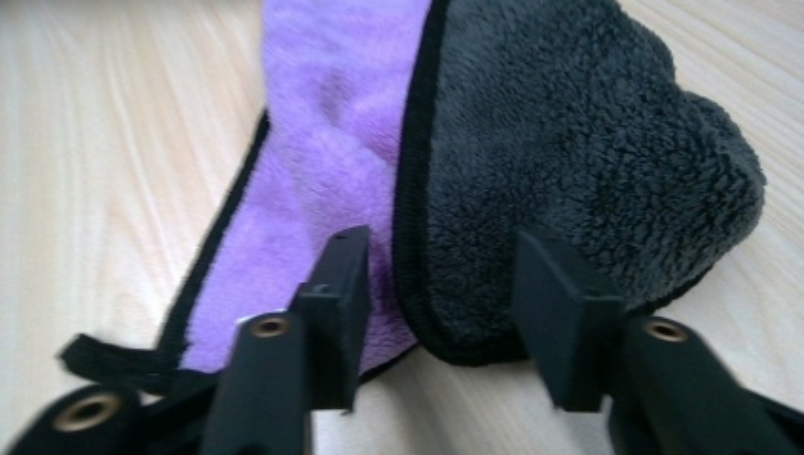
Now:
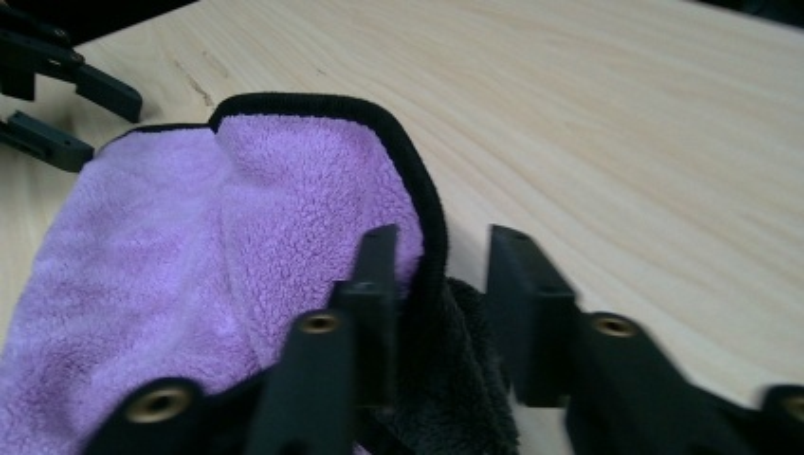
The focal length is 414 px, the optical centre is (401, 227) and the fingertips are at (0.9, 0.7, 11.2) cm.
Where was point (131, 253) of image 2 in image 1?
[352, 26]
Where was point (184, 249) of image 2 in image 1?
[407, 32]
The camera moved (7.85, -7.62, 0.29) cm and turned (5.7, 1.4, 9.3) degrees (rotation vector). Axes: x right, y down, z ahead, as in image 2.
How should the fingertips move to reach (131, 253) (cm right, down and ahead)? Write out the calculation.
Same point in image 1: (352, 26)
Lens distortion: small
Without the rotation = (352, 26) rotated by (-5.7, -1.4, -9.3) degrees = (316, 85)
Parallax in x = 316 − 131 = 185 px
Pixels from centre = 316 − 401 = -85 px
Depth = (focal length × move right − pixels from centre × move ahead) ÷ parallax = (414 × 7.85 − (-85) × 0.29) ÷ 185 = (3249.9 − (-24.65)) ÷ 185 = 3274.55 ÷ 185 = 17.7 cm
Right of the camera = (x − centre x) × depth ÷ focal length = (131 − 401) × 17.7 ÷ 414 = -11.5 cm
Down from the camera = (y − centre y) × depth ÷ focal length = (253 − 227) × 17.7 ÷ 414 = 1.1 cm
Offset = (right, down, depth) − fingertips = (-11.5, 1.1, 17.7) − (0.9, 0.7, 11.2) = (-12.4, 0.4, 6.5) cm
Between the fingers? no
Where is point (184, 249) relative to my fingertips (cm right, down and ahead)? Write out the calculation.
Same point in image 1: (407, 32)
Lens distortion: small
Without the rotation = (407, 32) rotated by (-5.7, -1.4, -9.3) degrees = (370, 82)
Parallax in x = 370 − 184 = 186 px
Pixels from centre = 370 − 401 = -31 px
Depth = (focal length × move right − pixels from centre × move ahead) ÷ parallax = (414 × 7.85 − (-31) × 0.29) ÷ 186 = (3249.9 − (-8.99)) ÷ 186 = 3258.89 ÷ 186 = 17.5 cm
Right of the camera = (x − centre x) × depth ÷ focal length = (184 − 401) × 17.5 ÷ 414 = -9.2 cm
Down from the camera = (y − centre y) × depth ÷ focal length = (249 − 227) × 17.5 ÷ 414 = 0.9 cm
Offset = (right, down, depth) − fingertips = (-9.2, 0.9, 17.5) − (0.9, 0.7, 11.2) = (-10.1, 0.2, 6.3) cm
Between the fingers? no
